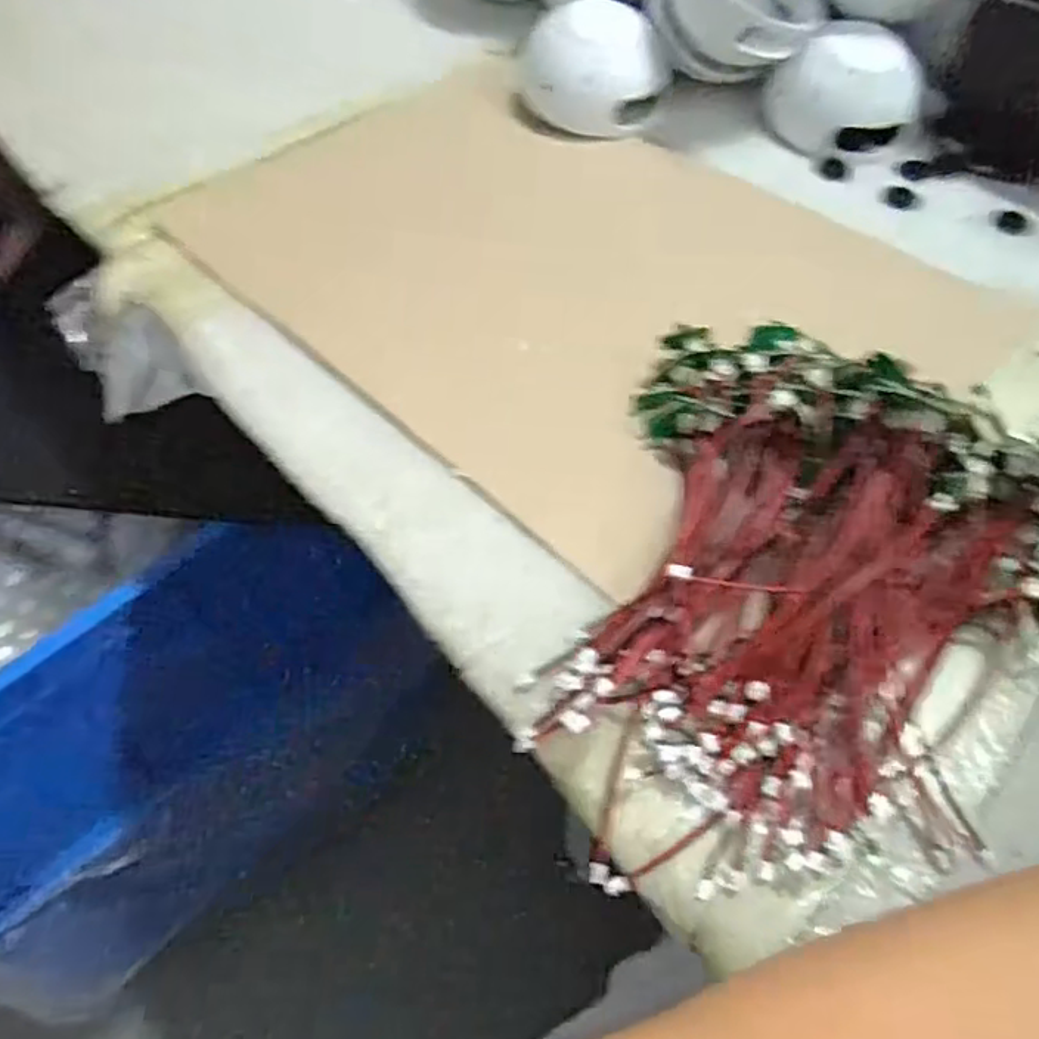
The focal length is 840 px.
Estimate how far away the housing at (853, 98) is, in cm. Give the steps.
Endpoints: (761, 93), (926, 93)
Real span: about 12.4 cm
Apparent span = 926 - 761 = 165 px
Depth = focal length * real span / apparent span = 840 * 12.4 / 165 = 63.1 cm
